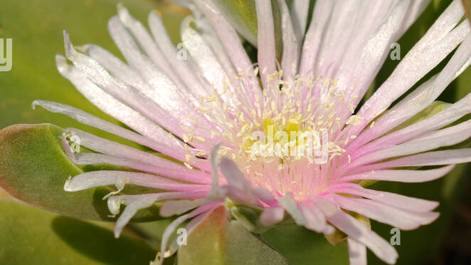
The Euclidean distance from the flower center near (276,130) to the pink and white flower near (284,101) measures 3 millimetres.
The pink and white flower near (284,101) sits 146 millimetres from the camera.
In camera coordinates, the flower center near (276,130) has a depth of 145 millimetres.
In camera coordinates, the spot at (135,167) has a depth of 133 millimetres.
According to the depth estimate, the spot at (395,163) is 131 millimetres from the camera.
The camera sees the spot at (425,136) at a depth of 132 millimetres.
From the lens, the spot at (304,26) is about 147 millimetres away.
